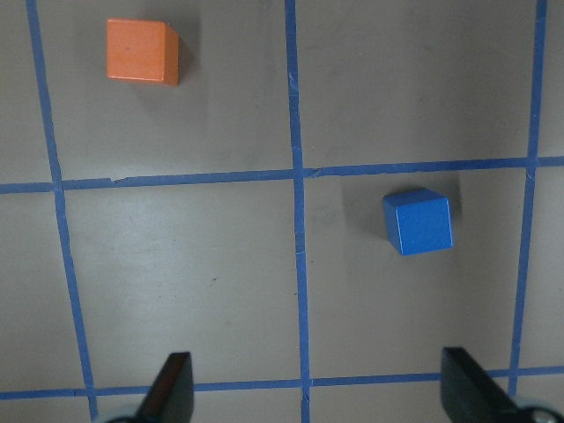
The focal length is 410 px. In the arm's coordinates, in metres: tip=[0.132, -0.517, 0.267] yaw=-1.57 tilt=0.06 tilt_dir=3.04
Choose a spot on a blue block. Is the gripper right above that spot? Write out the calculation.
Blue block: pixel (418, 215)
Spot straight below the gripper: (297, 229)
Error right in the image ≈ 0.109 m
Error up in the image ≈ 0.021 m
Image right, in the arm's axes = (cos(yaw), sin(yaw)) = (cos(-1.57), sin(-1.57)) = (0.001, -1.000)
Image up, in the arm's axes = (-sin(yaw), cos(yaw)) = (1.000, 0.001)
Move = error right * image right + error up * image up = 0.109 * (0.001, -1.000) + 0.021 * (1.000, 0.001) = (0.021, -0.109) m
New position = tip + move = (0.132, -0.517) + (0.021, -0.109) = (0.153, -0.626) m
Length of the move = sqrt(0.021^2 + (-0.109)^2) = 0.111 m
Lined up (within 0.02 m)? 0.111 >= 0.02, so no
